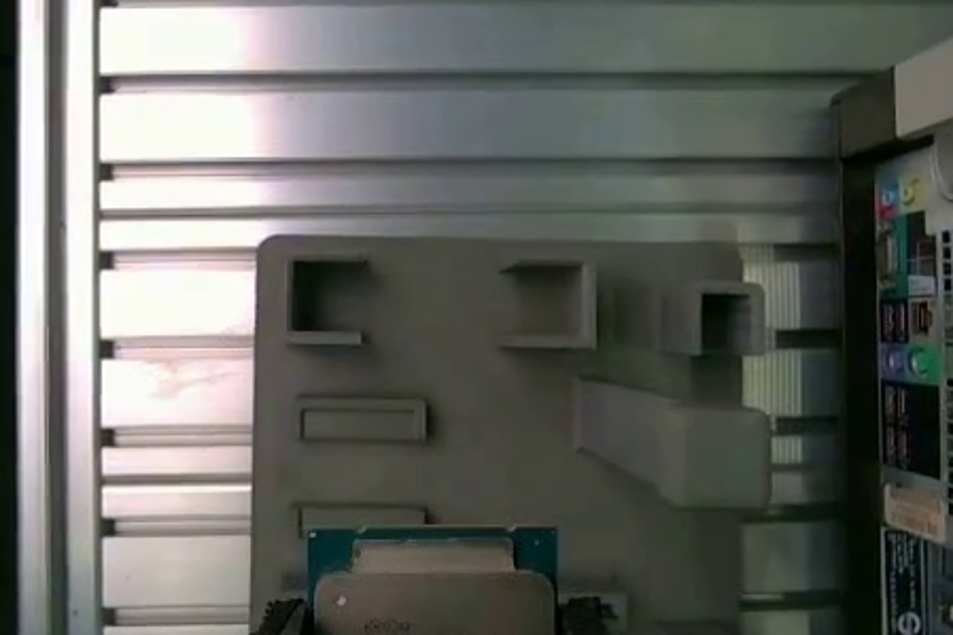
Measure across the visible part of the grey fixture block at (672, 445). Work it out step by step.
True size ≈ 2.8 cm
Edge pixels: (663, 497), (681, 401)
Size in pixels = sqrt((681 - 663)^2 + (497 - 401)^2) = 98 px
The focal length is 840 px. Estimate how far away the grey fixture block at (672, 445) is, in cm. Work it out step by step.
Depth = focal length * true size / size in pixels = 840 * 2.8 / 98 = 24.0 cm
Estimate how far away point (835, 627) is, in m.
0.38
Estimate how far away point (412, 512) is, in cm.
36.1
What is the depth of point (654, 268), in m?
0.38
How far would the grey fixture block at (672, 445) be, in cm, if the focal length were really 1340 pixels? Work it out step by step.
Depth = focal length * true size / size in pixels = 1340 * 2.8 / 98 = 38.3 cm
